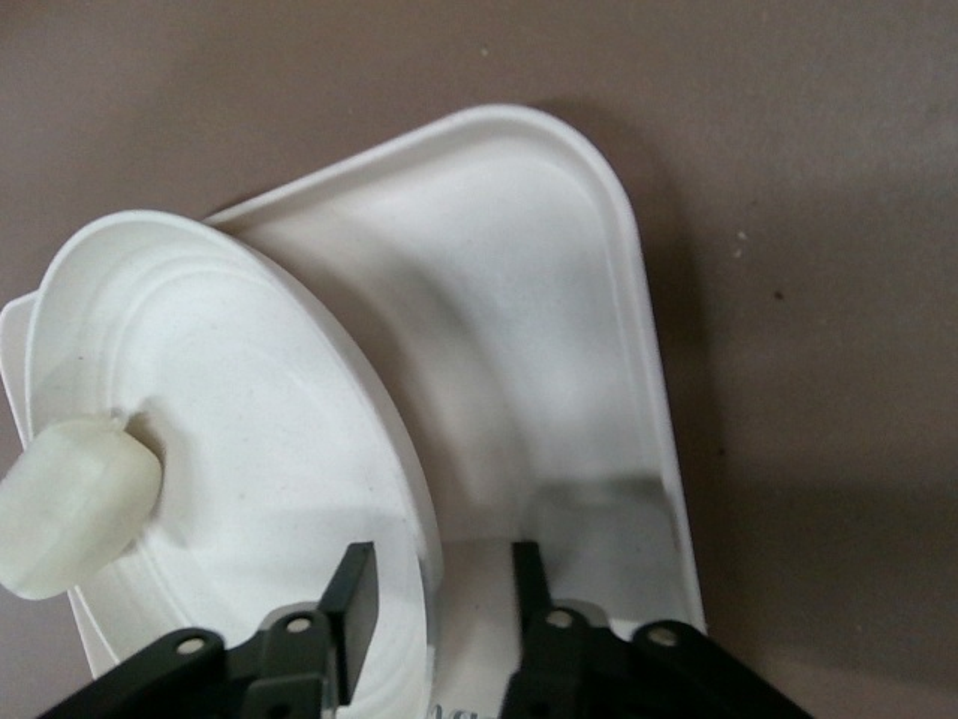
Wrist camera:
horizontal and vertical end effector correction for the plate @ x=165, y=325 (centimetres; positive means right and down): (-11, -7)
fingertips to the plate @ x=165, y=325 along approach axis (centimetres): 6
